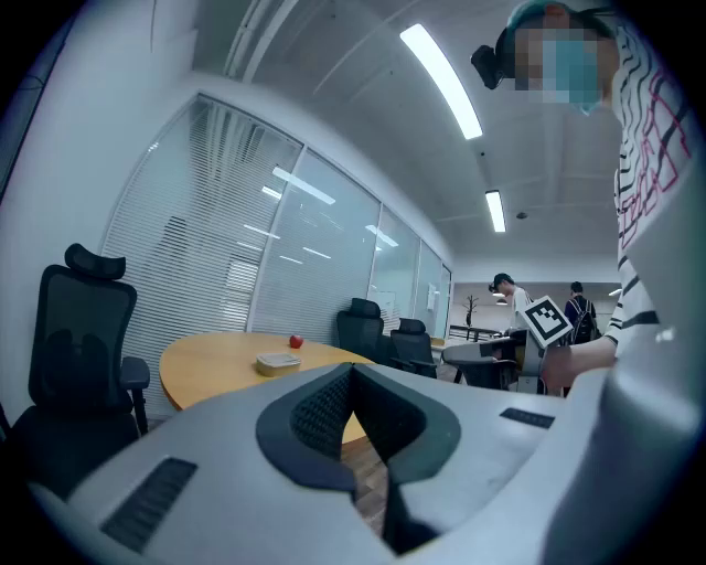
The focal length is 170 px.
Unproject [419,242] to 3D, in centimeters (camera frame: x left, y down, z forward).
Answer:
(-122.0, -73.0, 288.2)

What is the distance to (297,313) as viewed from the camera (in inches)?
52.37

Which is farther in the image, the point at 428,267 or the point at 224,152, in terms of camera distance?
the point at 428,267

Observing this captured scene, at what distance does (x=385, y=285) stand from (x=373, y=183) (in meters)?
1.368

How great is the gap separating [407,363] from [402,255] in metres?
1.584

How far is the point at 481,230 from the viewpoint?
3.837 m

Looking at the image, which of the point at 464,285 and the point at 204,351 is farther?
the point at 464,285

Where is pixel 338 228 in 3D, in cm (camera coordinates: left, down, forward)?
(14.9, -53.2, 161.7)

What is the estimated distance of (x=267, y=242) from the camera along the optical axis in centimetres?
115.1

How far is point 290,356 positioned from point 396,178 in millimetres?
2875

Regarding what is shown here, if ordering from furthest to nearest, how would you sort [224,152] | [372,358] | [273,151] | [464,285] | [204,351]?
1. [464,285]
2. [372,358]
3. [273,151]
4. [224,152]
5. [204,351]

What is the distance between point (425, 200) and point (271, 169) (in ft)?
10.146

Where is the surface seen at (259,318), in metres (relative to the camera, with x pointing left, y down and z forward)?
(0.687, 0.269, 1.120)

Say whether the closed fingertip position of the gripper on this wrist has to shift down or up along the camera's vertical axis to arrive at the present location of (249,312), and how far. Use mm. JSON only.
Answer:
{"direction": "down", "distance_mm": 165}

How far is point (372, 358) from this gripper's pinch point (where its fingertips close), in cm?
167.5

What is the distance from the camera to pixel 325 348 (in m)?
1.129

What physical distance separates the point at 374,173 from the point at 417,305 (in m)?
2.210

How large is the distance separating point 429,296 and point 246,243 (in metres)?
3.185

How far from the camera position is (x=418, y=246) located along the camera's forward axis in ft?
9.331

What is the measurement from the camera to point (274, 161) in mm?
1146

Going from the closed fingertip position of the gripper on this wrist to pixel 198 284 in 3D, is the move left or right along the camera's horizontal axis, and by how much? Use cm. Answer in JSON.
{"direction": "left", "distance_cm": 99.8}

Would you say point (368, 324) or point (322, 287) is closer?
point (322, 287)

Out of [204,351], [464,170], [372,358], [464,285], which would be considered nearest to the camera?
[204,351]

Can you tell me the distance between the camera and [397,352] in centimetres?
158.4

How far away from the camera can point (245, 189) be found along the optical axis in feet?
3.346

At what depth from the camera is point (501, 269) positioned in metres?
3.659

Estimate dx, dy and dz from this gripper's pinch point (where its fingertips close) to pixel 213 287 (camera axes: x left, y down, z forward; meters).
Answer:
(0.922, -0.018, 0.794)
